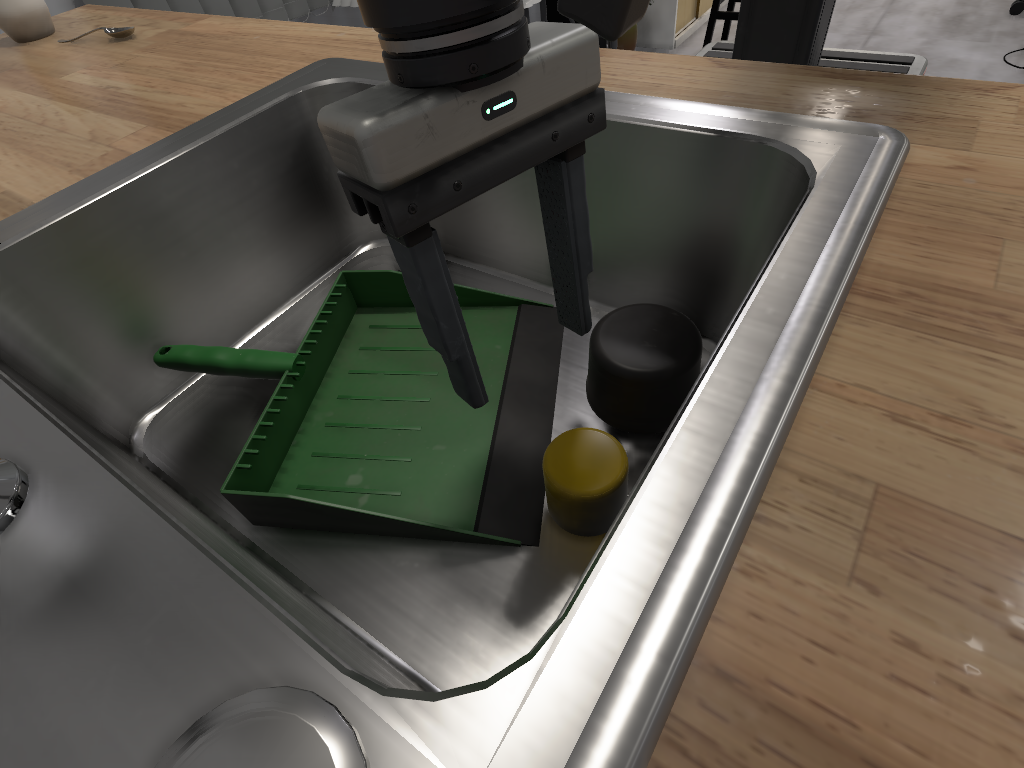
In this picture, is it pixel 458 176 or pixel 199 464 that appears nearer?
pixel 458 176

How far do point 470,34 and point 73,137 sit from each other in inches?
20.10

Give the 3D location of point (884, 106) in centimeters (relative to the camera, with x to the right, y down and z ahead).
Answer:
(24.7, -18.4, 36.2)

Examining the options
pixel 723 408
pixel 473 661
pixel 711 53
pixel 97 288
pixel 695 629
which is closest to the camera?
pixel 695 629

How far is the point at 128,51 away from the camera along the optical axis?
0.696 m

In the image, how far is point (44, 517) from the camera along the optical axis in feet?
0.722

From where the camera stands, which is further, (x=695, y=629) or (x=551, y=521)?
(x=551, y=521)

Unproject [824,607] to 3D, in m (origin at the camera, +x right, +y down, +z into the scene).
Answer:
(0.094, 0.067, 0.165)

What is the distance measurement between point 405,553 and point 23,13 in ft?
3.198

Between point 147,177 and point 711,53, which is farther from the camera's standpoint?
point 711,53

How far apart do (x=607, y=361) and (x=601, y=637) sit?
24.6 centimetres

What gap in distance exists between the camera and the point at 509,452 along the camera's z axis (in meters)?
0.415

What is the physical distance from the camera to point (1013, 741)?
0.138m

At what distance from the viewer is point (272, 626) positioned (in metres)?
0.179

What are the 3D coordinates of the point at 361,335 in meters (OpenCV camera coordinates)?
(-0.146, -0.047, 0.530)

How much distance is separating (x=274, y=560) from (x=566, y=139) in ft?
1.096

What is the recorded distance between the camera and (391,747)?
0.500 feet

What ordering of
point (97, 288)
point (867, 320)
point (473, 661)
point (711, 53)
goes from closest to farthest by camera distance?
point (867, 320) → point (473, 661) → point (97, 288) → point (711, 53)

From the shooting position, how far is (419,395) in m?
0.468

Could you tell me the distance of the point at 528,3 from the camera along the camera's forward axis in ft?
4.498

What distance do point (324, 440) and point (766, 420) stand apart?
35.0cm

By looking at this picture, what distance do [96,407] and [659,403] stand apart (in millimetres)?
453

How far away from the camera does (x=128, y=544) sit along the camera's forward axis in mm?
207
